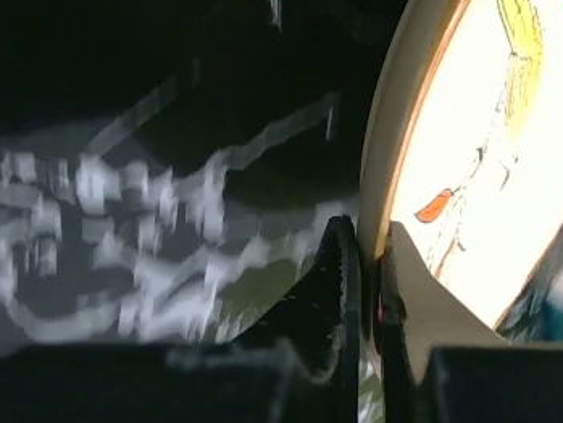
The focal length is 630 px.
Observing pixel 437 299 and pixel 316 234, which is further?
pixel 316 234

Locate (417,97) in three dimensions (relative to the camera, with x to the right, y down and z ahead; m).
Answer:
(0.024, -0.020, 0.111)

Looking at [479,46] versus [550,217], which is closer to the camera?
[479,46]

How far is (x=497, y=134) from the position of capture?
194 mm

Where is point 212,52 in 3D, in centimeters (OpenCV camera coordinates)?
(-1.5, -3.5, 14.0)

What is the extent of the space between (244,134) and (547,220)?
5.99 inches

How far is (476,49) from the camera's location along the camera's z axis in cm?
15.8

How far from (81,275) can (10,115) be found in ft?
0.15

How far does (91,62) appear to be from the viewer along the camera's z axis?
125 mm

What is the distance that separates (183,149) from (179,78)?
1.9cm

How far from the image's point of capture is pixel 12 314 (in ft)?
0.49

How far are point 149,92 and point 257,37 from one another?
28 mm

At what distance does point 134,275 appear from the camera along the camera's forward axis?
0.17 meters

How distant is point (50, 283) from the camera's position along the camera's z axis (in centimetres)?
15.2

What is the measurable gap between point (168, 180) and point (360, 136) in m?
0.07

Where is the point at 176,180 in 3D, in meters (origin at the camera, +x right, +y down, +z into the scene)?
(-0.025, -0.008, 0.157)

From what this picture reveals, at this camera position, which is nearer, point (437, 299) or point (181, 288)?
point (437, 299)

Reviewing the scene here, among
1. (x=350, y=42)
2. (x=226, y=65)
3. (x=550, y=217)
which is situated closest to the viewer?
(x=226, y=65)

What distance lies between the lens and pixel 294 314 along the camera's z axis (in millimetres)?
93

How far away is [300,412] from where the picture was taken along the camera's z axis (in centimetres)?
4.5

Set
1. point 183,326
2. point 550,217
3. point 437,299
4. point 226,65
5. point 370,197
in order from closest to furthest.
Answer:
1. point 437,299
2. point 370,197
3. point 226,65
4. point 183,326
5. point 550,217

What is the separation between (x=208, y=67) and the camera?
5.59 inches
